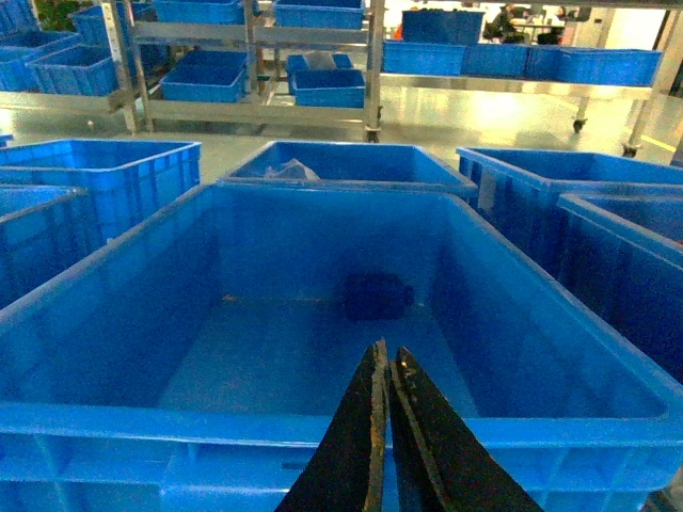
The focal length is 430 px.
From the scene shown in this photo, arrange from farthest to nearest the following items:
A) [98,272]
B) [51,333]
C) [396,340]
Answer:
[396,340] → [98,272] → [51,333]

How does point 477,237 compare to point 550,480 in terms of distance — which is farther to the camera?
point 477,237

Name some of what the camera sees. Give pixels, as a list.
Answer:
- big blue bin (321, 421)
- background carry blue bins (204, 78)

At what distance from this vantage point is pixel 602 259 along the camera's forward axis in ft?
1.525

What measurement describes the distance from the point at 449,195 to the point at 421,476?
1.629 feet

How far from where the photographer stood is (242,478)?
159mm

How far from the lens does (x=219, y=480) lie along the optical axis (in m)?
0.157

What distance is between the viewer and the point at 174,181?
84.8 cm

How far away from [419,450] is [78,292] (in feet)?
0.870

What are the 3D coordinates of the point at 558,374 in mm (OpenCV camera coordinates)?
(125, 66, 259)

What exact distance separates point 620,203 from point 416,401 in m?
0.587

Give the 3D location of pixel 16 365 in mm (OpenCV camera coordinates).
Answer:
(-168, 50, 215)

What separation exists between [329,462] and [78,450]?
0.147 metres

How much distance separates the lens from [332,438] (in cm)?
7.2

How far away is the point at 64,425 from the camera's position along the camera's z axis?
151mm

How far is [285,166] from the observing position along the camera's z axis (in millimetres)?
821

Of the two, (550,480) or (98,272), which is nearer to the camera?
(550,480)

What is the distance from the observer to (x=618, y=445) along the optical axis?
0.157m
